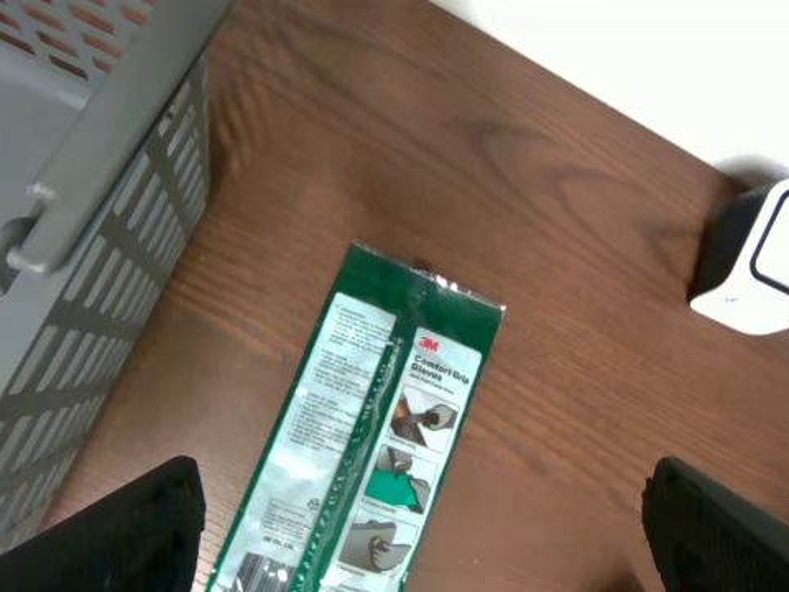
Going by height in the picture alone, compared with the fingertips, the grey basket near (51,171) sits higher.
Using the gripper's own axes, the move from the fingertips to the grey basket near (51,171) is 95 mm left, 41 mm up and 66 mm forward.
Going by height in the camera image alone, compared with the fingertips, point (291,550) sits lower.
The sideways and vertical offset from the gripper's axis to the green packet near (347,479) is 55 mm left and 223 mm down.
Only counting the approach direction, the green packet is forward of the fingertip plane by 224 mm.
